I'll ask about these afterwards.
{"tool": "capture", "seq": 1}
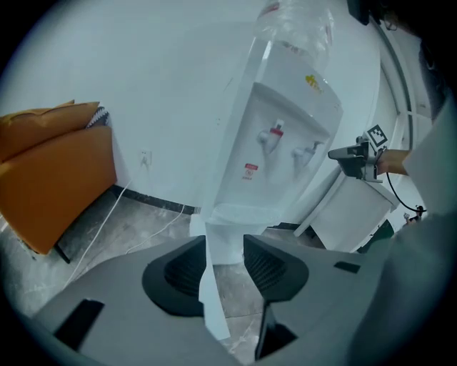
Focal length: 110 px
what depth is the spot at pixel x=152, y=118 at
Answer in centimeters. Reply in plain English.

41.7 centimeters.

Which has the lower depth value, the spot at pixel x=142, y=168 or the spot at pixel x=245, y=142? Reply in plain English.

The spot at pixel x=245, y=142 is nearer.

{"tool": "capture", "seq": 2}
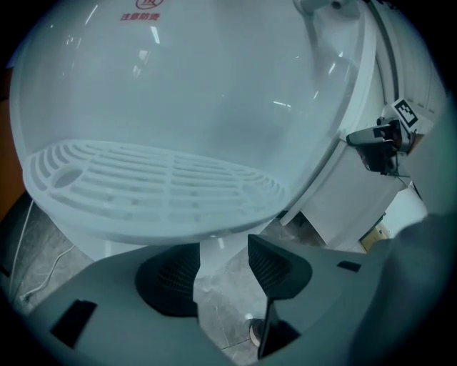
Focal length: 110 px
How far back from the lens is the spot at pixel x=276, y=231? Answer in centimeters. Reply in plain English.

It's 69.5 centimeters away.

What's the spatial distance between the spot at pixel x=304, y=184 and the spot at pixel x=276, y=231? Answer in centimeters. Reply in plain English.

40.1 centimeters

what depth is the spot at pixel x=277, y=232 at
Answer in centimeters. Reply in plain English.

I'd say 68.6 centimeters.

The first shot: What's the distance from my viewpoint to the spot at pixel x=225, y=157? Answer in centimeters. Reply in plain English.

20.9 centimeters from the camera.

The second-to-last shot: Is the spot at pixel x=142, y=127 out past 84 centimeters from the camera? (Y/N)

N

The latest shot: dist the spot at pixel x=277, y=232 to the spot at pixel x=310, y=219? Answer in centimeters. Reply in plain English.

That's roughly 24.8 centimeters.

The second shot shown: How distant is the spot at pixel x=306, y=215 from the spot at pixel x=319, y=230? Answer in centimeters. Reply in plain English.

Best guess: 13.6 centimeters.

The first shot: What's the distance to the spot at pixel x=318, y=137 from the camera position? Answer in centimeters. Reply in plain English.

23.4 centimeters or so.

